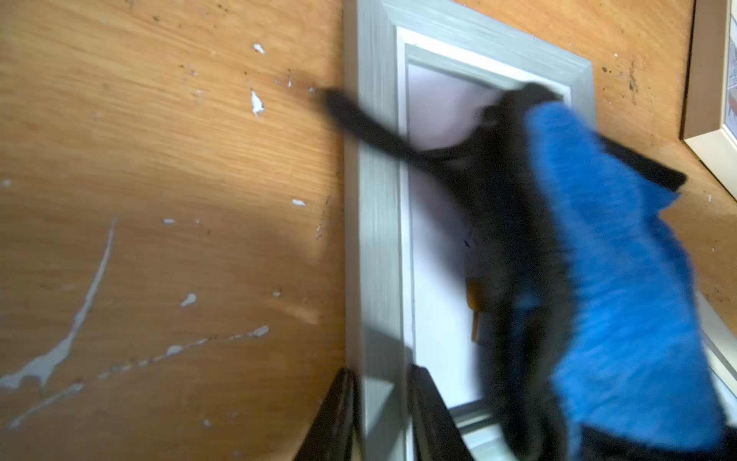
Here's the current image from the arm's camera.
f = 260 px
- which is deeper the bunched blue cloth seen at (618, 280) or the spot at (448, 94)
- the spot at (448, 94)
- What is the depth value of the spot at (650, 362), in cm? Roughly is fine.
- 9 centimeters
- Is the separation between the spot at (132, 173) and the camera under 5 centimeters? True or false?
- false
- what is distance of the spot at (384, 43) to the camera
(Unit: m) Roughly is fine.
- 0.11 meters
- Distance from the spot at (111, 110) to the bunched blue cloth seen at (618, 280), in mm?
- 181 millimeters
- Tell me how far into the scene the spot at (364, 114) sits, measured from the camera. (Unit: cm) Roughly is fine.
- 10 centimeters
